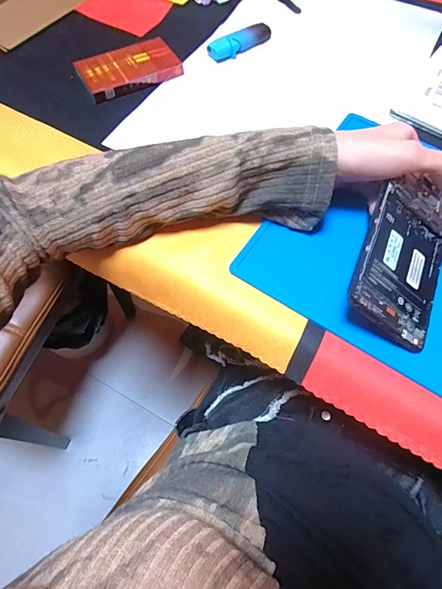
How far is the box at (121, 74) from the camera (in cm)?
38.6
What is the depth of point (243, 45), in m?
0.404
